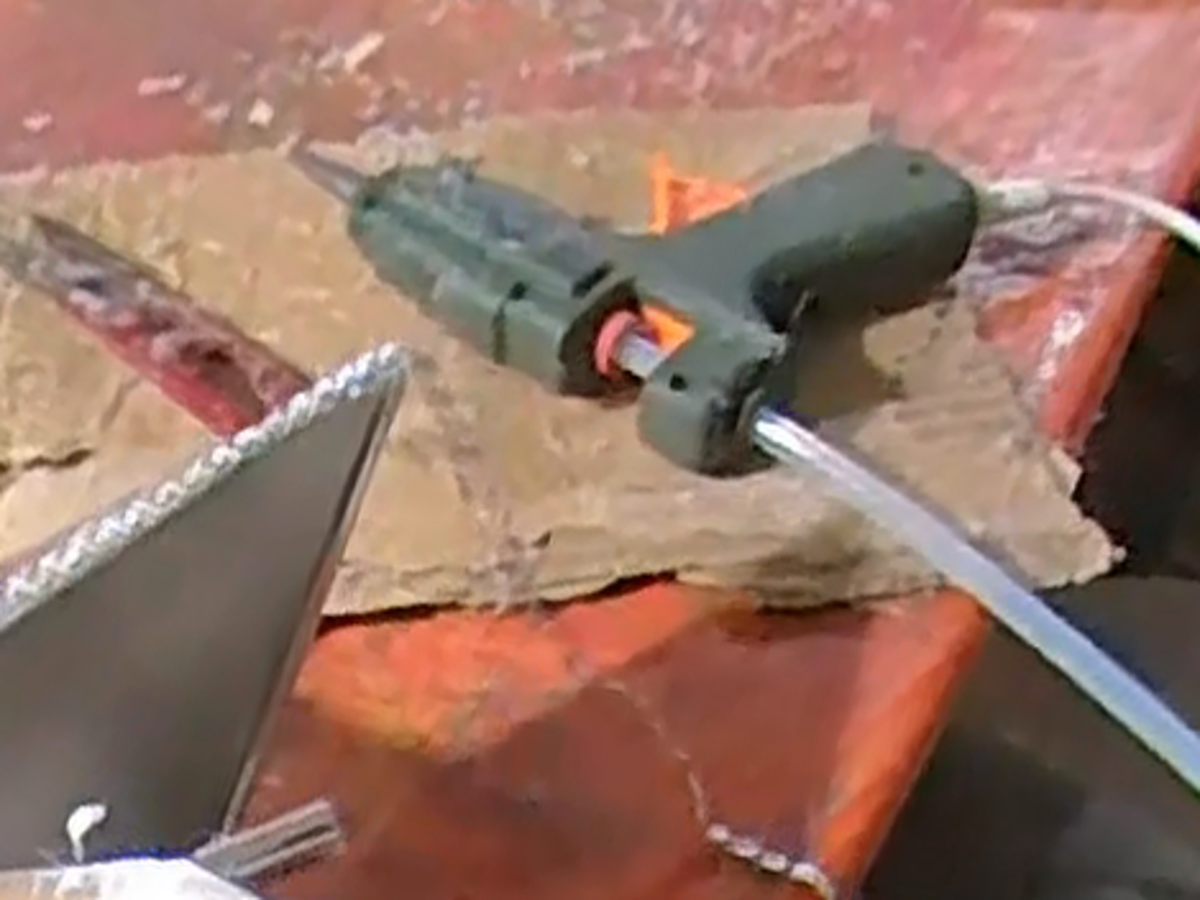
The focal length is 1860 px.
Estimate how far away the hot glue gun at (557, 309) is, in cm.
43.7
